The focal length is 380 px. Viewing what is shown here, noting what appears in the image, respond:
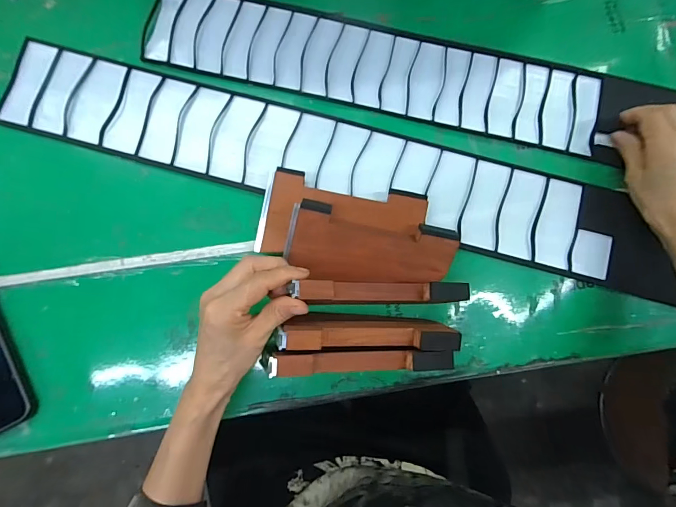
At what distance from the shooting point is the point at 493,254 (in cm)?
38.3

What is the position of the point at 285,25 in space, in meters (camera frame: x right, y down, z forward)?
(-0.057, -0.245, 0.398)

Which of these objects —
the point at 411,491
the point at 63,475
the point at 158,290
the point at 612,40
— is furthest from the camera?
the point at 63,475

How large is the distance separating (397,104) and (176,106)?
9.01 inches

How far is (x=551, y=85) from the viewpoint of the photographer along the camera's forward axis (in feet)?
1.322

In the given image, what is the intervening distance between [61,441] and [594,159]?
58.5cm

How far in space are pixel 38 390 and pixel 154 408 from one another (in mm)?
107

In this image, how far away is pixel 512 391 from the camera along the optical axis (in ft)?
3.443

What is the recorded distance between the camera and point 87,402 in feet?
1.143

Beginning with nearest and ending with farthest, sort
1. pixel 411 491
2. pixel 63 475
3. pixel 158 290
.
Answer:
pixel 411 491 → pixel 158 290 → pixel 63 475

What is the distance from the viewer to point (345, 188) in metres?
0.381

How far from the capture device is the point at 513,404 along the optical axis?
41.01 inches

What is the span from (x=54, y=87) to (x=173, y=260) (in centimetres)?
22.2

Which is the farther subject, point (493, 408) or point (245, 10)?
point (493, 408)

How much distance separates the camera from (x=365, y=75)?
0.395 metres

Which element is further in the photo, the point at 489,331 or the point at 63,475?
the point at 63,475

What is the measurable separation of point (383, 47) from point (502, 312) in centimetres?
30.1

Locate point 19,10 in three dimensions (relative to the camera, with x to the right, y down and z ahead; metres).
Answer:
(-0.342, -0.261, 0.390)

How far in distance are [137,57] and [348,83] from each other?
0.224 meters

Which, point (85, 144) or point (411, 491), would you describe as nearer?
point (411, 491)

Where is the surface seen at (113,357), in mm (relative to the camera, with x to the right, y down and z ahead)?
(-211, 97, 355)

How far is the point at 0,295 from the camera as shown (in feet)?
1.155

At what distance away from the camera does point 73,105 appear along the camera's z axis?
377mm
